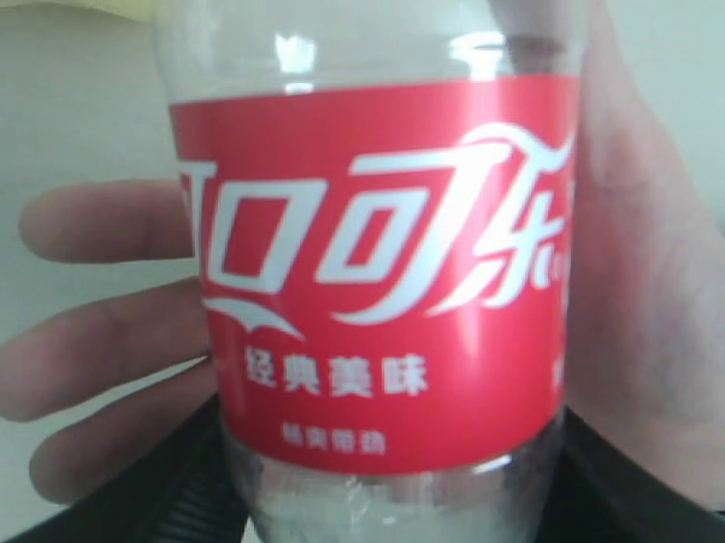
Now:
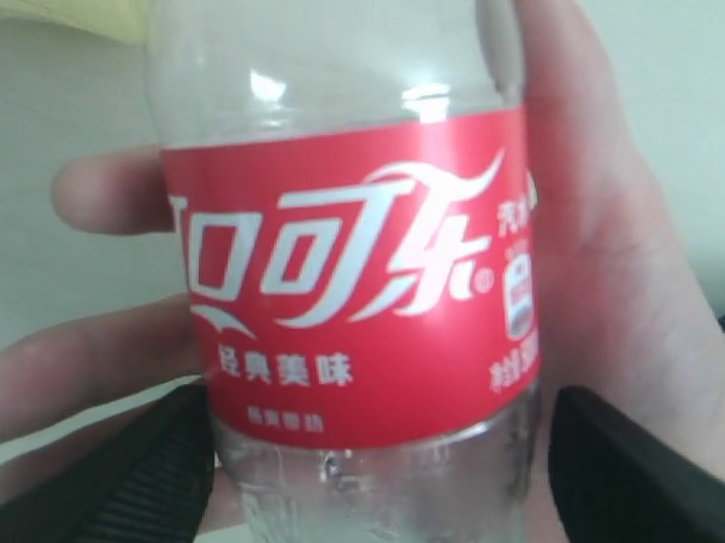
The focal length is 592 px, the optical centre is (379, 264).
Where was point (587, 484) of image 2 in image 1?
on the gripper
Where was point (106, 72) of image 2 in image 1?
[126, 54]
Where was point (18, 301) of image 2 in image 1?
[50, 280]
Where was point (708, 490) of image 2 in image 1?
on the gripper
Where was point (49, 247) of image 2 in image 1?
hidden
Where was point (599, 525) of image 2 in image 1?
on the gripper
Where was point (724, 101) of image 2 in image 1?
out of view
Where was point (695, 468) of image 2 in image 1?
on the gripper
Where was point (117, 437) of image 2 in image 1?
on the gripper
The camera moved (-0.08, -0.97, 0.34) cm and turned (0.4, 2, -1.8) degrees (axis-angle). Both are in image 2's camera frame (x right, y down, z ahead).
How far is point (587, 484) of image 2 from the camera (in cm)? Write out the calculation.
Same point in image 1: it moves with the camera, so can't triangulate
Depth by eye ~ 10.2 cm
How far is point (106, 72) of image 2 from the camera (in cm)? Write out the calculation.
Same point in image 1: (126, 54)
Lens distortion: small
With the camera's turn undone = (126, 54) rotated by (-0.4, -2, 1.8) degrees = (109, 47)
Parallax in y = 47 - 72 = -25 px
Pixels from centre = 47 - 264 = -217 px
Depth = (focal length * move down - pixels from centre * move ahead) / parallax = (592 * (-0.97) - (-217) * 0.34) / (-25) = (-574.24 - (-73.78)) / (-25) = -500.46 / (-25) = 20.0 cm
